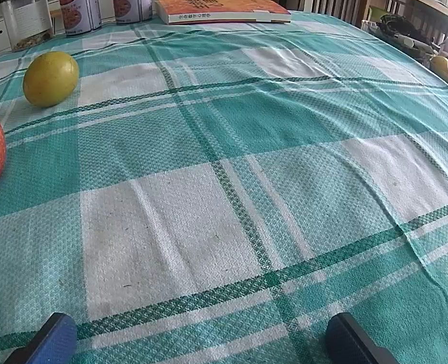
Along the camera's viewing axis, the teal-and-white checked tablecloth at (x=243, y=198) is 15.2 cm out.
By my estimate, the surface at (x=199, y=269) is 12.1 cm from the camera.
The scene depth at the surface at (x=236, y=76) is 26.0 cm.
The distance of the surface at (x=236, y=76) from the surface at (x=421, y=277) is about 21.8 cm.
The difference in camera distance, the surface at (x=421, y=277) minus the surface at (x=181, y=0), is -31.6 cm.
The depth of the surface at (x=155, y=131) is 19.2 cm.
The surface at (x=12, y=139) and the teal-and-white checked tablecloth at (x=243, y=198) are 18.3 cm apart.
